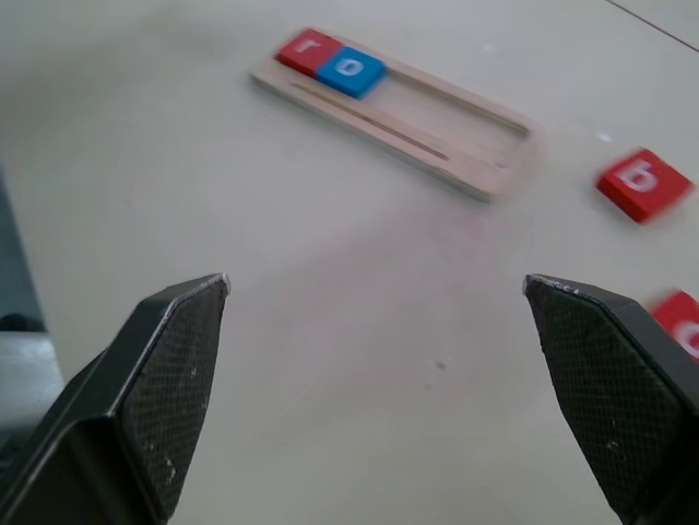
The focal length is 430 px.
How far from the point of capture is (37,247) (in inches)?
8.71

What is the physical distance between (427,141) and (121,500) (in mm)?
214

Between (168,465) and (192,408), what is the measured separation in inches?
0.45

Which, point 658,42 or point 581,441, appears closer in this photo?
point 581,441

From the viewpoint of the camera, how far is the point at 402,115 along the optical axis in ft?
0.804

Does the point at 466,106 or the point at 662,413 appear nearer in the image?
the point at 662,413

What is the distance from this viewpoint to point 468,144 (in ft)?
0.756

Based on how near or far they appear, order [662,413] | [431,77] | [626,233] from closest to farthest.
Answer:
[662,413], [626,233], [431,77]

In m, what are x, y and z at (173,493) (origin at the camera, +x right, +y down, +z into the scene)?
(-0.027, 0.037, 0.068)

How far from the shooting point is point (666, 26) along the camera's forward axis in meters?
0.264

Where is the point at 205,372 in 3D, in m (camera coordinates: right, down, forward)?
(-0.027, 0.022, 0.086)

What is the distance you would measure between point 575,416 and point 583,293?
23mm

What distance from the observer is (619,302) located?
74 millimetres

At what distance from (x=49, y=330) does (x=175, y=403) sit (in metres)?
0.166

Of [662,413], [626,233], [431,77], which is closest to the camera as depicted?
[662,413]

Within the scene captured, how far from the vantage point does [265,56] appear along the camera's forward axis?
28.0 centimetres

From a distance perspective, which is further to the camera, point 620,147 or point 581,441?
point 620,147

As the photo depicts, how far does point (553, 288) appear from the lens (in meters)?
0.090

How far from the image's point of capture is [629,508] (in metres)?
0.066

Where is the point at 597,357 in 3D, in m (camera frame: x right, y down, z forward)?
(0.044, 0.016, 0.073)

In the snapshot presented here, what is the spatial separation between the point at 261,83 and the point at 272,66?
0.050 ft

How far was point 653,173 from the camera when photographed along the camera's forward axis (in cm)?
20.6

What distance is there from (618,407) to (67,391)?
8.3cm
